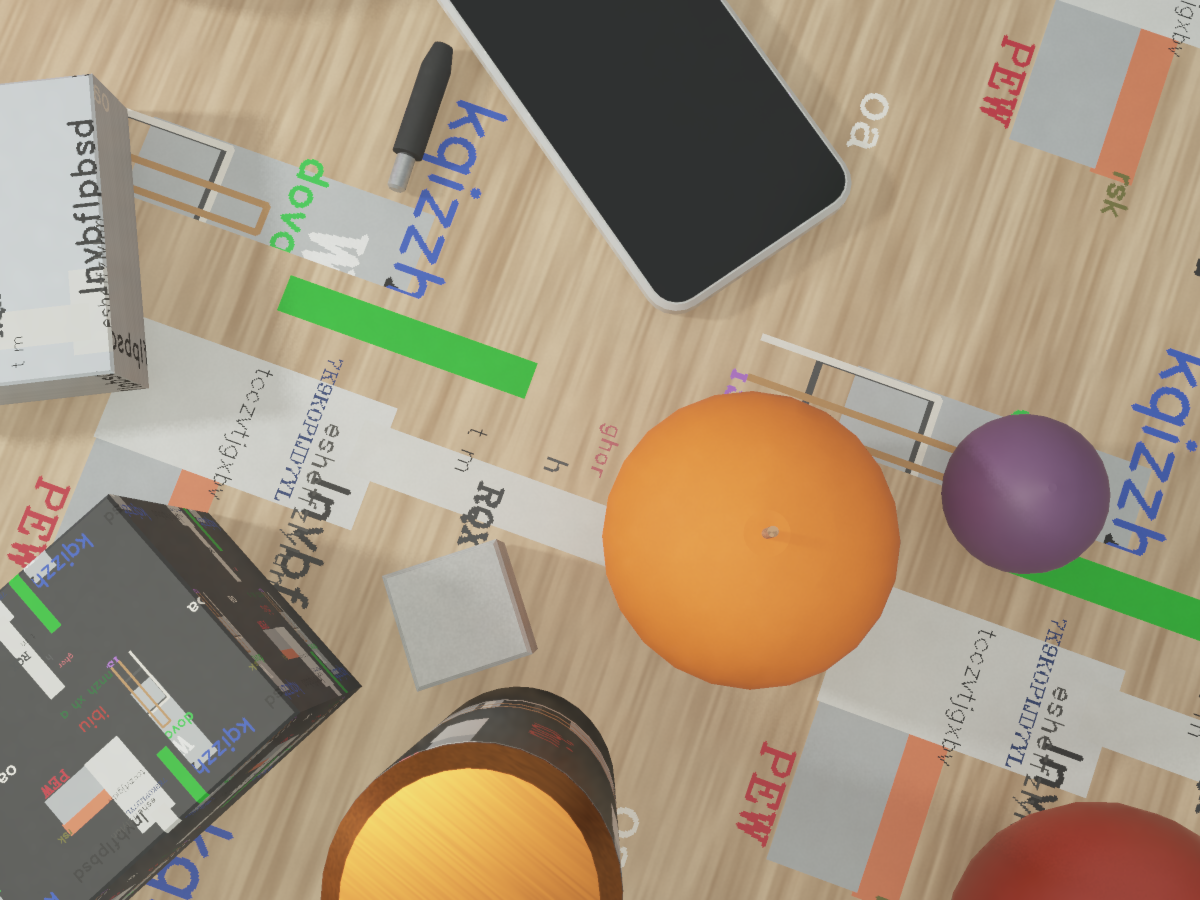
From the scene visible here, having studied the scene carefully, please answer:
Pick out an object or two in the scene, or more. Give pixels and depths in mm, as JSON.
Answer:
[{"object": "plug", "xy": [420, 113], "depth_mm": 362}, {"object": "ball", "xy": [1025, 494], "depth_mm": 317}]

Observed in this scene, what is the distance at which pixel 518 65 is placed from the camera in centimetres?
36.4

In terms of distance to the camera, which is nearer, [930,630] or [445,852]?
[445,852]

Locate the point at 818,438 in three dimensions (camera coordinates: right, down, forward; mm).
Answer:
(52, -3, 300)

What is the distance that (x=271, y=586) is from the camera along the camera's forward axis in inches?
13.88

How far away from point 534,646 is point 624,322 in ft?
0.316

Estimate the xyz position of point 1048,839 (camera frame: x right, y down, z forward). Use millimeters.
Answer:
(107, 93, 302)

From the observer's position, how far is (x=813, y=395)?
36.2cm

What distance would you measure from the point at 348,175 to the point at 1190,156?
247 mm

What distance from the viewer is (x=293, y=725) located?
0.960 feet

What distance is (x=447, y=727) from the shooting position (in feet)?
0.857

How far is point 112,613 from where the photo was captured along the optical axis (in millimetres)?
281

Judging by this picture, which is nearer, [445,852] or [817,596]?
[445,852]

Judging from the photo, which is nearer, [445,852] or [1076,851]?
[445,852]

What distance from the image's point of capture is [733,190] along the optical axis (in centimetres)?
36.0

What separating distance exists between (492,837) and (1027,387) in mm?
219

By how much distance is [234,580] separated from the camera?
32.2 centimetres

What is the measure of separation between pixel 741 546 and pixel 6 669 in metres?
0.166
